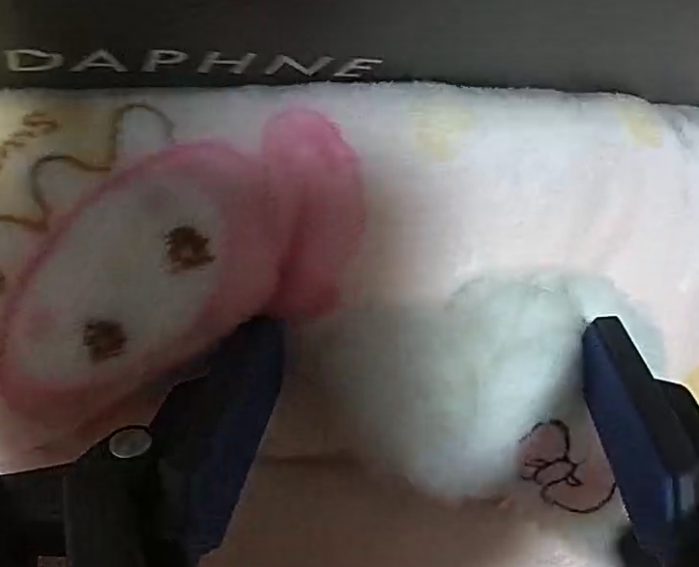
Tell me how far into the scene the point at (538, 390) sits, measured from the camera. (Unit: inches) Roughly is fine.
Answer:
5 inches
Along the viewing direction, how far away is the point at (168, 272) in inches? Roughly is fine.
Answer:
4 inches
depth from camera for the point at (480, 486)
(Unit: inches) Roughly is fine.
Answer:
5 inches
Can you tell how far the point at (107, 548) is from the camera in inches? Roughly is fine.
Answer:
3 inches
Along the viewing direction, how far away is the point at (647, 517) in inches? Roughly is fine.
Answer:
3 inches
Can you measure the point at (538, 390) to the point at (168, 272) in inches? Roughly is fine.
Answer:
3 inches
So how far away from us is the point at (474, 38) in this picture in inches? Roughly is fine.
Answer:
4 inches
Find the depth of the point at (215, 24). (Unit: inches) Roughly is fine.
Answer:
3 inches
